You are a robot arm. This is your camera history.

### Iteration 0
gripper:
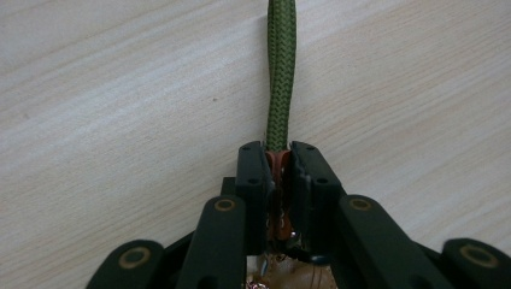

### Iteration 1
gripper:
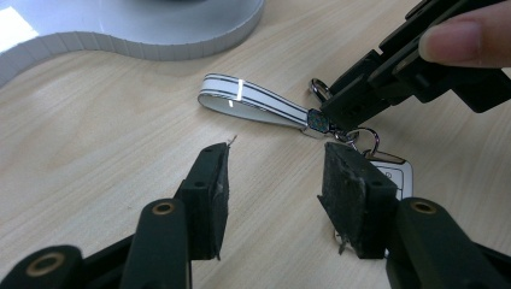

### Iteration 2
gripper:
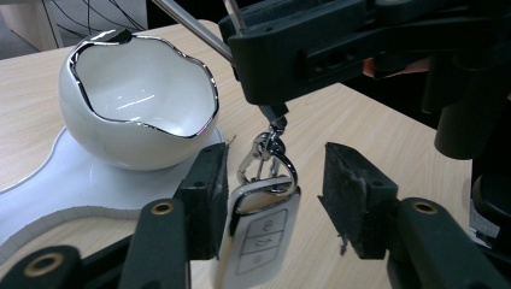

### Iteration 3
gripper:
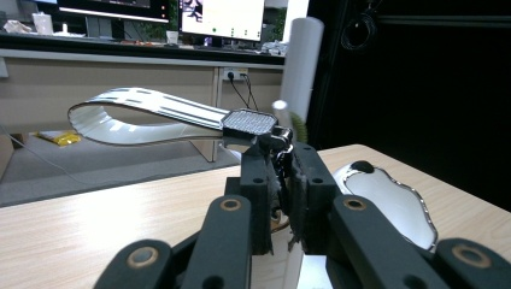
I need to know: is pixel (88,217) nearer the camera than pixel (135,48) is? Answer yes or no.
yes
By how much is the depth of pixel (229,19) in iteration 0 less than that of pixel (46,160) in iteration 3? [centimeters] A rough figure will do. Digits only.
150
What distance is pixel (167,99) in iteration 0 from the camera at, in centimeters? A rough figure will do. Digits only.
11
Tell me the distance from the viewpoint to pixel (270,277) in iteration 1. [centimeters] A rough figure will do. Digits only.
14
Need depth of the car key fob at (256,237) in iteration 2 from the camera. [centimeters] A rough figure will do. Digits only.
12
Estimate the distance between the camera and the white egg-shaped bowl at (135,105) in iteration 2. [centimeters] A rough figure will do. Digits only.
27
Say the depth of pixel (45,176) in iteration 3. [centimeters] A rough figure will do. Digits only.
147
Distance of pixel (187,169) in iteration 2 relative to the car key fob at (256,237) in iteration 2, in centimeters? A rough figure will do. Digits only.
16
